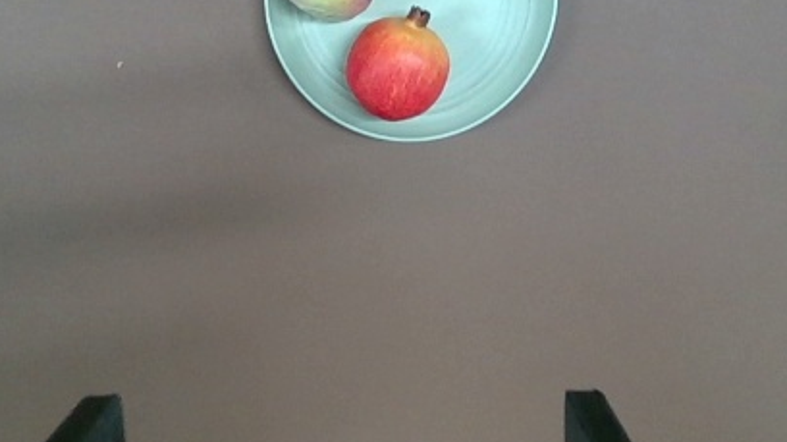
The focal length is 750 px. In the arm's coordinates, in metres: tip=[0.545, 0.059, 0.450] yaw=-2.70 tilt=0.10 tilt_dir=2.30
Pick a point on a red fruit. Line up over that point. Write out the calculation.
Red fruit: pixel (400, 58)
Where the gripper would land: (358, 101)
Offset right in the image ≈ 0.031 m
Offset up in the image ≈ 0.032 m
Image right, in the arm's axes = (cos(yaw), sin(yaw)) = (cos(-2.70), sin(-2.70)) = (-0.904, -0.427)
Image up, in the arm's axes = (-sin(yaw), cos(yaw)) = (0.427, -0.904)
Move = offset right × image right + offset up × image up = 0.031 × (-0.904, -0.427) + 0.032 × (0.427, -0.904) = (-0.014, -0.042) m
Goal = tip + move = (0.545, 0.059) + (-0.014, -0.042) = (0.531, 0.017) m
Distance to move = √((-0.014)² + (-0.042)²) = 0.044 m
Already lined up (within 0.02 m)? 0.044 ≥ 0.02, so no
